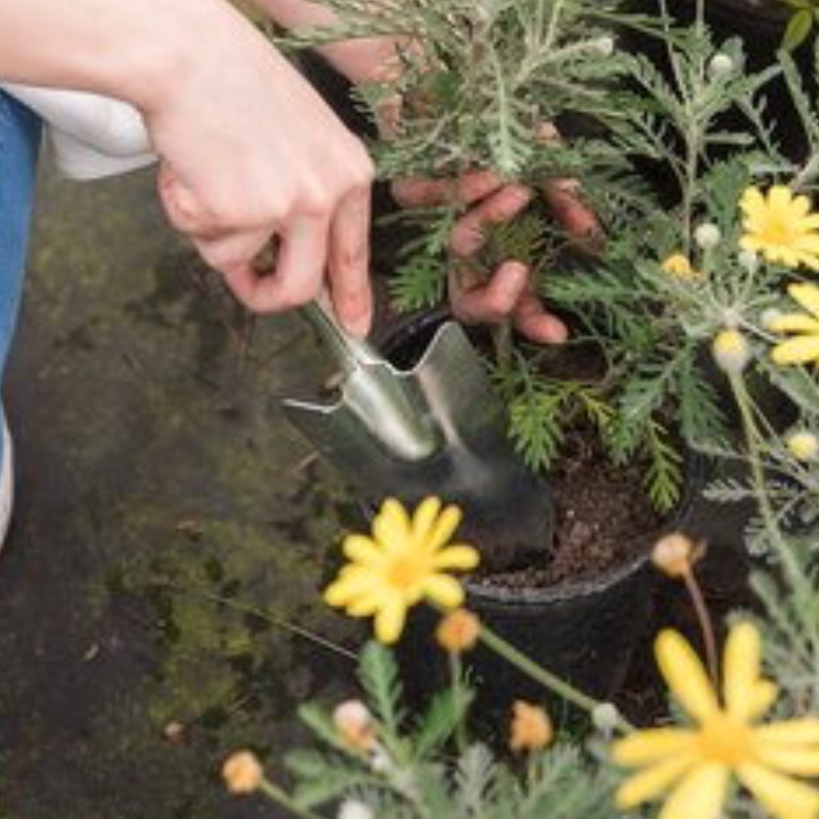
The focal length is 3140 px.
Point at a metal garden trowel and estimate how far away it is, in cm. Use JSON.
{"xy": [428, 435], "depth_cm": 102.2}
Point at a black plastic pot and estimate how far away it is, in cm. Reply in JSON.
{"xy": [533, 614], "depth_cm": 102.5}
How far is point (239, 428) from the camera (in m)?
1.258
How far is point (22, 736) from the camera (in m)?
1.172
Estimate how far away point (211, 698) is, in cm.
117.6
